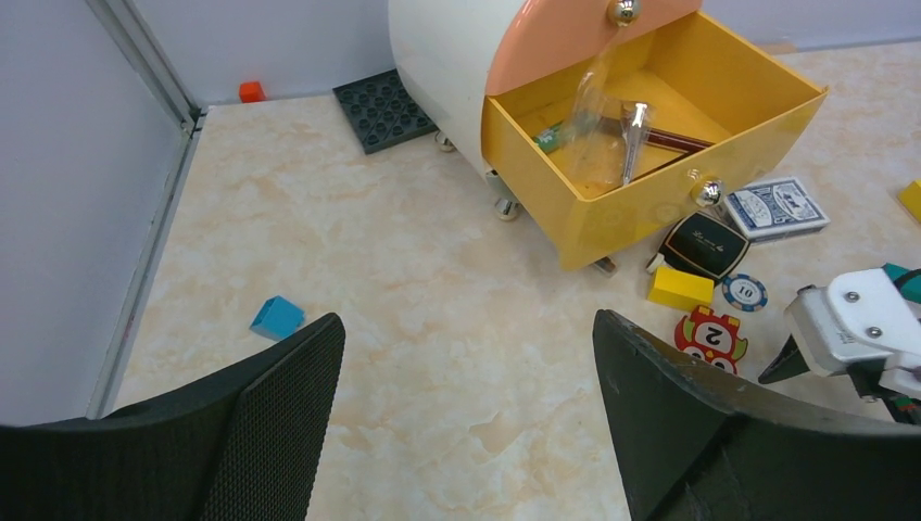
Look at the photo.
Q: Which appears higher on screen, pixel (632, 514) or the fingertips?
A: The fingertips
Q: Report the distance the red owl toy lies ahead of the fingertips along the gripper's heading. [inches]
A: Approx. 4.9 inches
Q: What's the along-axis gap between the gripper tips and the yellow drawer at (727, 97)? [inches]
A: Approx. 11.4 inches
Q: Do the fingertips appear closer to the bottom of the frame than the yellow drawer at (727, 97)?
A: Yes
